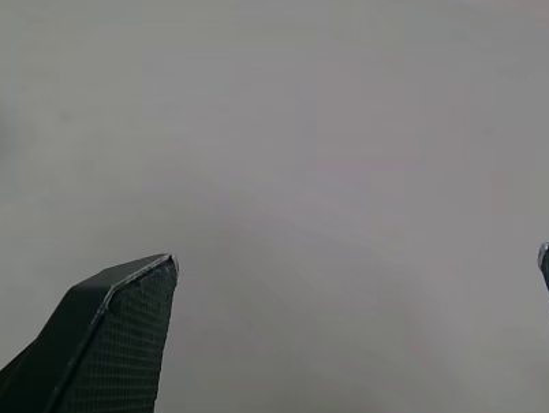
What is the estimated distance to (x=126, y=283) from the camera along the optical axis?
3.22 inches

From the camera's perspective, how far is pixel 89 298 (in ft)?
0.24

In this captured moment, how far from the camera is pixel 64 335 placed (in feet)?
0.22

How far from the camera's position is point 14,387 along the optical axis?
0.06m

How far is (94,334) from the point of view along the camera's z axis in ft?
0.23

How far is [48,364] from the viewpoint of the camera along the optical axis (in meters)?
0.06

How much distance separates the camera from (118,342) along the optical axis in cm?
7.5
